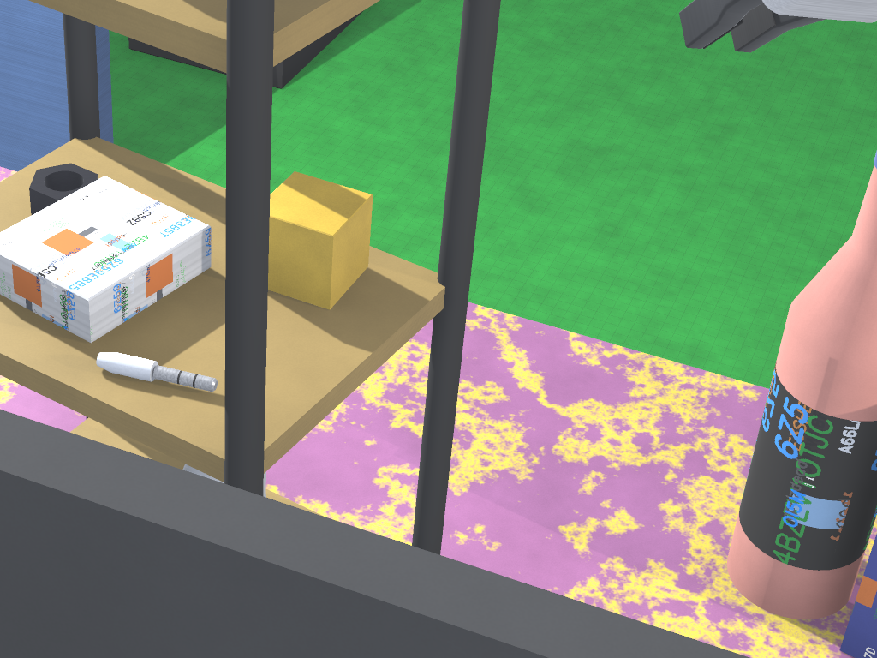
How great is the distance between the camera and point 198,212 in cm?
88.4

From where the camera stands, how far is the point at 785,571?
0.96m

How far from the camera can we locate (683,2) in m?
3.64

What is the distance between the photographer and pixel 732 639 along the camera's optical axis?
0.96 metres

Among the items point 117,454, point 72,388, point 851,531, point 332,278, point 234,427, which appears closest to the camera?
point 117,454

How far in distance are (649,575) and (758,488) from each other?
92 mm

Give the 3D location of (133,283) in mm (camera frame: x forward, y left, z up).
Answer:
(793, 145, 22)

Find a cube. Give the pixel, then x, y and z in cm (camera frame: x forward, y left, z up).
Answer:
[317, 239], at (80.1, 5.8, 4.3)

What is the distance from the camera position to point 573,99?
3.23 metres

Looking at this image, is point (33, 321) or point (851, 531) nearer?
point (33, 321)

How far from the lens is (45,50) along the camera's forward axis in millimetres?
2607

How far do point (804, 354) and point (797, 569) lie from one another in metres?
0.14

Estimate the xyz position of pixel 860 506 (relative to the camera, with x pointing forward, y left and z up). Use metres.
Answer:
(0.929, -0.235, -0.099)

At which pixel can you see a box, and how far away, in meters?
(100, 257), 0.798 meters

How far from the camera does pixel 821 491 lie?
0.92 m

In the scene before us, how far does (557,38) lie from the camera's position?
3.44 metres

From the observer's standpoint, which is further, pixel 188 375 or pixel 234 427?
pixel 188 375

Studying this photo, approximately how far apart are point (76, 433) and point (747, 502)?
412mm

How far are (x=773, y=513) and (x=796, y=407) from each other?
0.07 m
